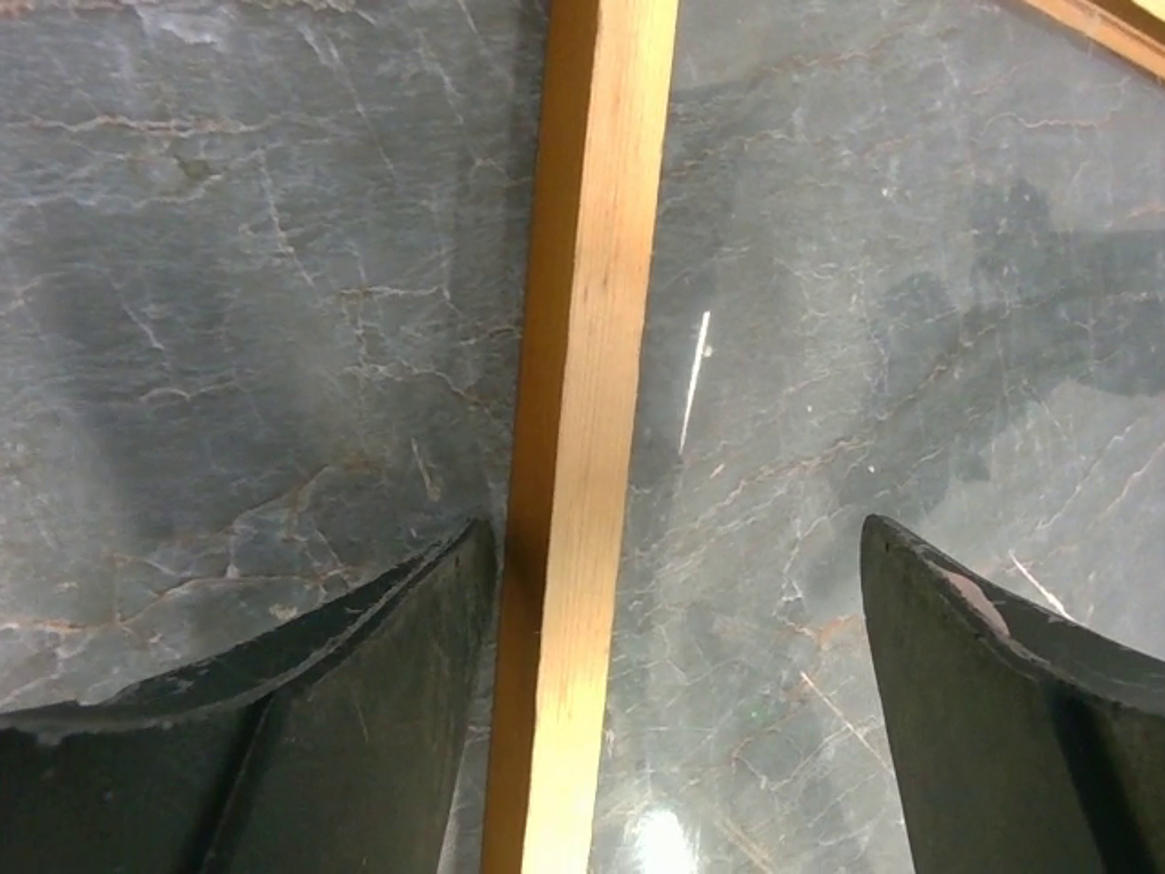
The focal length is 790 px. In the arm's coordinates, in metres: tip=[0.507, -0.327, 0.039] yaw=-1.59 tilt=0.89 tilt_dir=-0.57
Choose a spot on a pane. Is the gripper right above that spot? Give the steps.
Pane: pixel (1011, 283)
Spot straight below the gripper: (615, 513)
Error right in the image ≈ 0.129 m
Error up in the image ≈ 0.050 m
Image right, in the arm's axes = (cos(yaw), sin(yaw)) = (cos(-1.59), sin(-1.59)) = (-0.019, -1.000)
Image up, in the arm's axes = (-sin(yaw), cos(yaw)) = (1.000, -0.019)
Move = error right × image right + error up × image up = 0.129 × (-0.019, -1.000) + 0.050 × (1.000, -0.019) = (0.048, -0.130) m
Goal = tip + move = (0.507, -0.327) + (0.048, -0.130) = (0.555, -0.457) m
Length of the move = √(0.048² + (-0.130)²) = 0.139 m
Lined up (within 0.02 m)? 0.139 ≥ 0.02, so no
